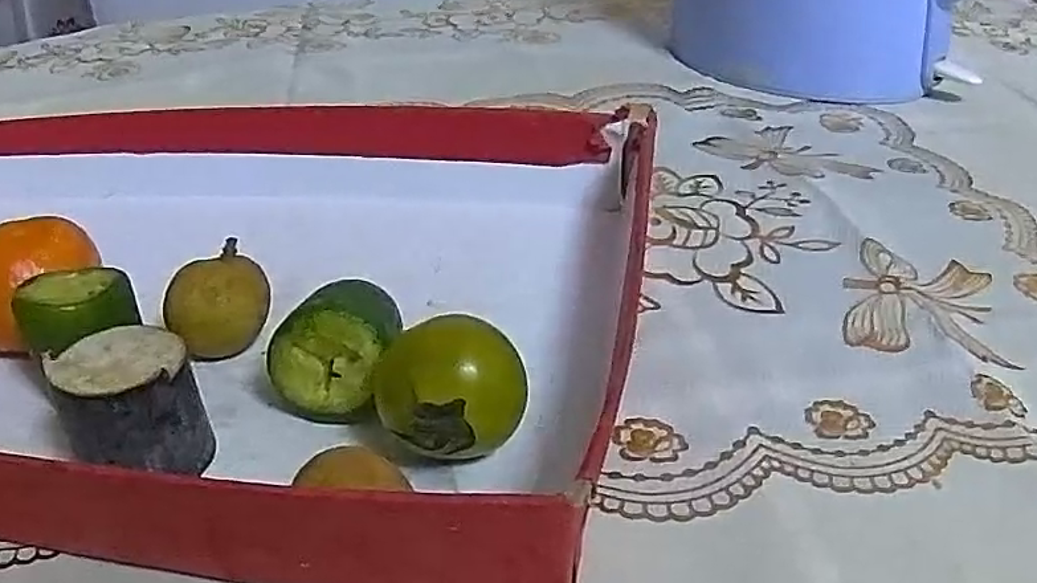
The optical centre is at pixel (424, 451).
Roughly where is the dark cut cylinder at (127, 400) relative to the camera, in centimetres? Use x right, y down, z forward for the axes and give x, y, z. (-6.7, -0.6, 21.2)
